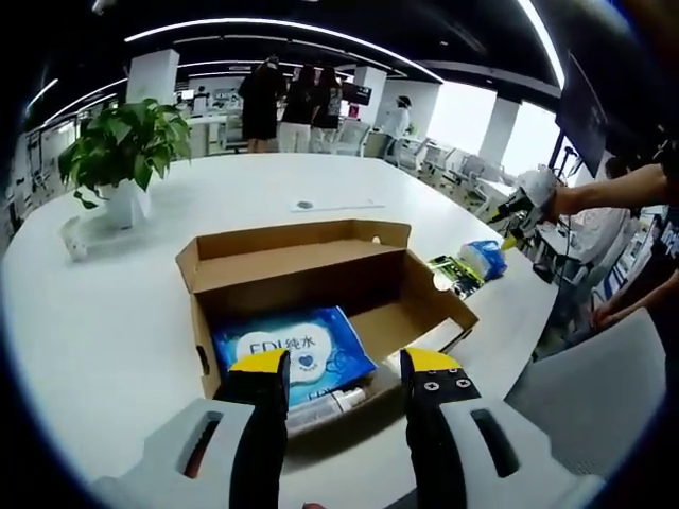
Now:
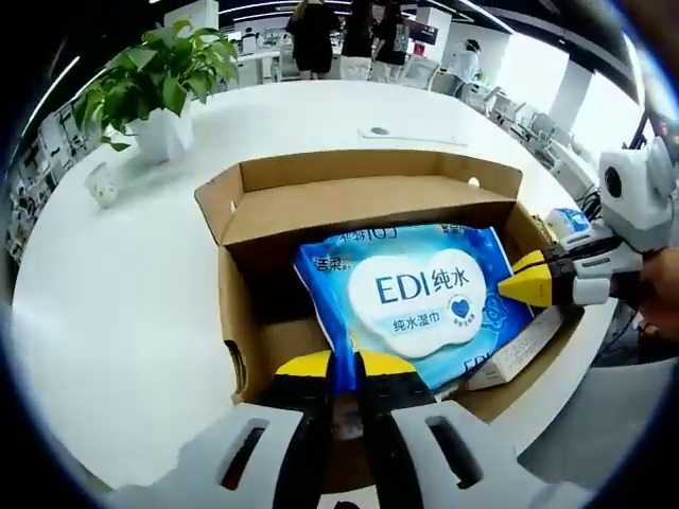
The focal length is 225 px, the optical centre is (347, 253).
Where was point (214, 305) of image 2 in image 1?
[183, 346]
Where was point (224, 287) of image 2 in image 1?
[197, 320]
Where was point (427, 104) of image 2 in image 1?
[352, 172]
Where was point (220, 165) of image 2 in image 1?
[177, 236]
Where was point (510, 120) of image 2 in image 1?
[441, 168]
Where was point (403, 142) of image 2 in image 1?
[325, 213]
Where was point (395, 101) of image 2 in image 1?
[323, 172]
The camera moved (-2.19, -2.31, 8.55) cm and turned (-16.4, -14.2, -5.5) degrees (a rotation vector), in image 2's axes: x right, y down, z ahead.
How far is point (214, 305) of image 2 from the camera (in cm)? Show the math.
Match in image 1: (183, 346)
Lens distortion: too large to triangulate
Estimated depth ~ 19.3 cm
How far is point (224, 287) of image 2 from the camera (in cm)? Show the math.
Match in image 1: (197, 320)
Lens distortion: too large to triangulate
Estimated depth ~ 11.4 cm
